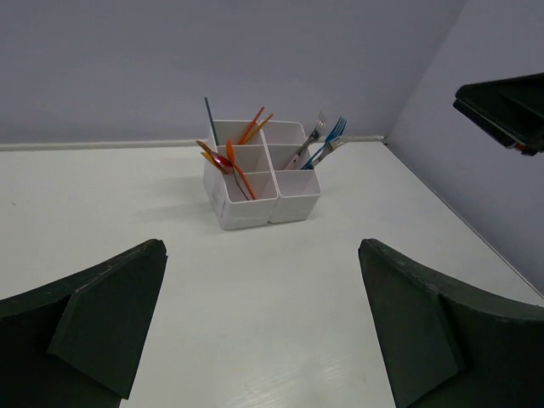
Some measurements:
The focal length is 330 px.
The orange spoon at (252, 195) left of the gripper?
Yes
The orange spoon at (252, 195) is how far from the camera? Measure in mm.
580
